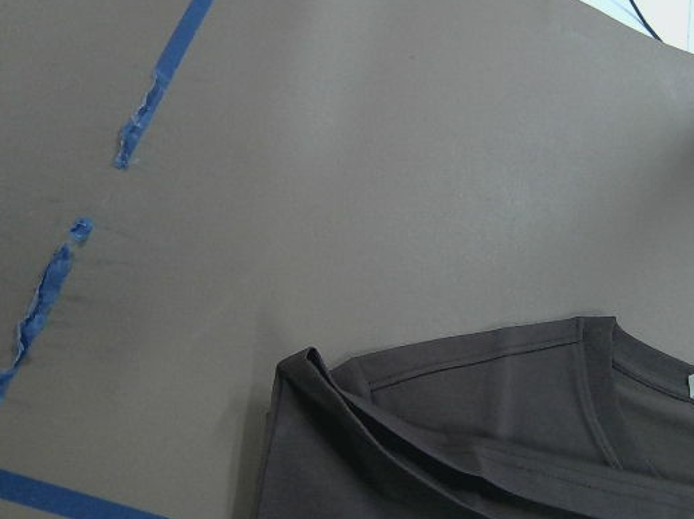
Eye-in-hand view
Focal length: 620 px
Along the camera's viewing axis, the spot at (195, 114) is 32.6 centimetres out.
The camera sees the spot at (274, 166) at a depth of 32.8 centimetres.
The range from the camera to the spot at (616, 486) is 31.2 centimetres.
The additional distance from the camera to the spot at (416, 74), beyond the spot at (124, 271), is 9.1 centimetres.
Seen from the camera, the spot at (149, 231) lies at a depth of 29.8 centimetres.
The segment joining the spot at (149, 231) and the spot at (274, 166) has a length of 7.2 centimetres.
